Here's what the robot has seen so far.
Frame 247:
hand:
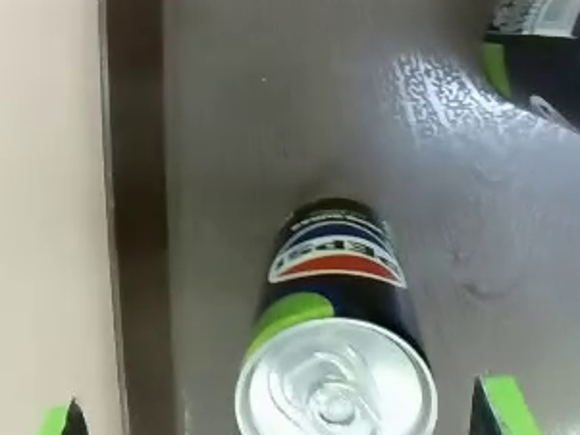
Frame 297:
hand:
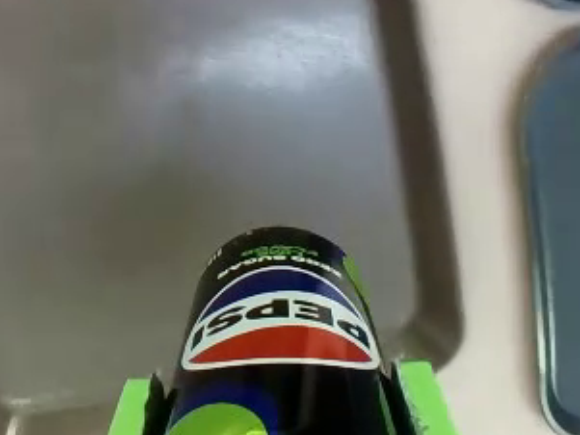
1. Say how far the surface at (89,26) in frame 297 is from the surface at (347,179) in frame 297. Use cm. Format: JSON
{"value_cm": 15.2}
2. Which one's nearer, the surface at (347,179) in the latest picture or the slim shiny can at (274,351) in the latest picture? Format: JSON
{"value": "slim shiny can at (274,351) in the latest picture"}
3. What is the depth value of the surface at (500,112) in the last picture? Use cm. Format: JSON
{"value_cm": 36.2}
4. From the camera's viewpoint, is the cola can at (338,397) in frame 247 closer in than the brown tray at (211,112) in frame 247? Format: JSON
{"value": true}
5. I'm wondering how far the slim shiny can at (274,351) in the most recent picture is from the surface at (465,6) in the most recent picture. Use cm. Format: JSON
{"value_cm": 26.8}
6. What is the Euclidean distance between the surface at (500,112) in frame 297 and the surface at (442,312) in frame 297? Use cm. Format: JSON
{"value_cm": 11.3}
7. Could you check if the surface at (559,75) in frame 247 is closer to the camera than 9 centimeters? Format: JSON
{"value": false}
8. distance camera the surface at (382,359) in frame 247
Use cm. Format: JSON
{"value_cm": 17.4}
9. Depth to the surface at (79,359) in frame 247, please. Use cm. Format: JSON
{"value_cm": 30.9}
